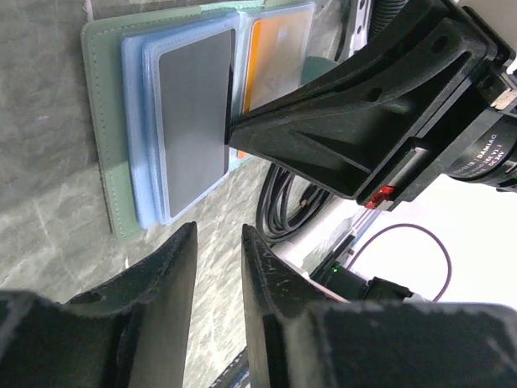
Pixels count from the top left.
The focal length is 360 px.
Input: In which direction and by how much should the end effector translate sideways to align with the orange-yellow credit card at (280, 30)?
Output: right: 31 millimeters
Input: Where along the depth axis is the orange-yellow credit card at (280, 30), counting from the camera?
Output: 197 millimeters
